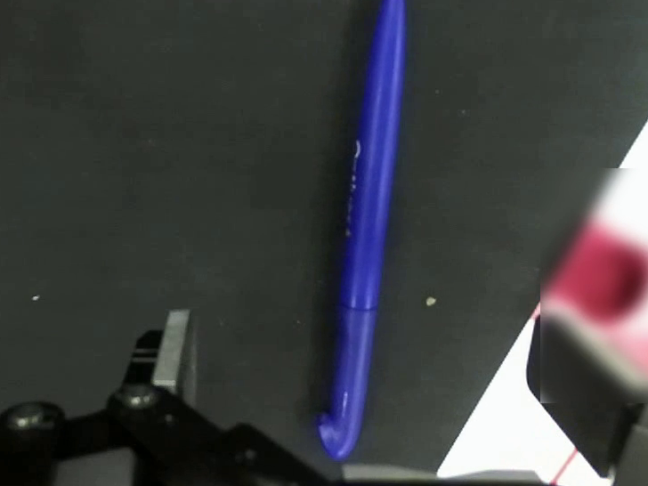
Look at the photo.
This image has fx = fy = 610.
Camera distance of the blue pen near 361,206? [m] A rough figure will do. around 0.17m
Estimate the distance from the camera to the surface at 469,117. [m] A rough figure will do. around 0.18m
depth of the surface at 456,180
[m] A rough figure will do. around 0.19m
Which of the surface at 51,203 or the surface at 516,267 is the shorter distance from the camera? the surface at 51,203
Work out how far the surface at 381,218 is from the camera's viewpoint. [m] A rough figure will do. around 0.17m
How far is the surface at 204,250 away from the blue pen near 361,206? [m] A rough figure will do. around 0.05m
The surface at 51,203 is how far from the surface at 469,117? [m] A rough figure will do. around 0.12m
